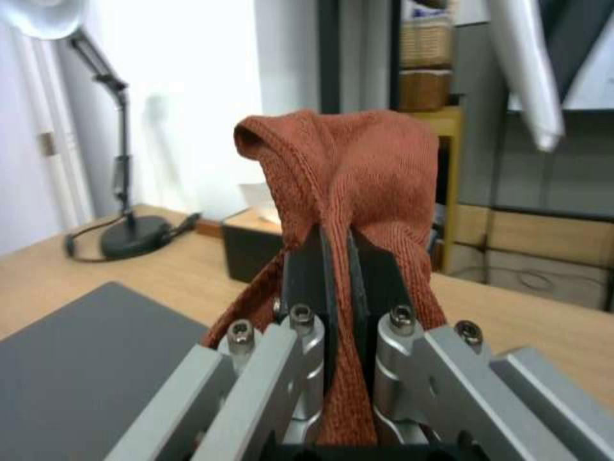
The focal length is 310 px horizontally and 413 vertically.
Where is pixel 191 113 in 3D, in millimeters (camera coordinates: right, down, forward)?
(-290, -225, 773)

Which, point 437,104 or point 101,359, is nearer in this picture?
point 101,359

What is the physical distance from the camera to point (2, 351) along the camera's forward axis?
43.4cm

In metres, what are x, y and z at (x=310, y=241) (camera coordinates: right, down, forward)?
(0.001, 0.002, 0.121)

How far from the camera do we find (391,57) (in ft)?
3.26

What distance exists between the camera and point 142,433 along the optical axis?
0.205 ft

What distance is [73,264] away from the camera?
66.5cm

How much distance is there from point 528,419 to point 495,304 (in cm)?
47.4

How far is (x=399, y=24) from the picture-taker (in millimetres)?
963

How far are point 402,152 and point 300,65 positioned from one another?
2.148 feet

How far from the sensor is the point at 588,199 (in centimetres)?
202.4

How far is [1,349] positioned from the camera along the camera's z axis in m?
0.44

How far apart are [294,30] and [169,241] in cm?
47.0

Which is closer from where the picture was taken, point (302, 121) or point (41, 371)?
point (302, 121)

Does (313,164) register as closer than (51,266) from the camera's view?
Yes

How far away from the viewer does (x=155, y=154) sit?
898 mm

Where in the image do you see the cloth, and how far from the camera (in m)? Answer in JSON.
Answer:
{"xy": [352, 186], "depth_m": 0.145}

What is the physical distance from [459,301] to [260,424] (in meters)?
0.48
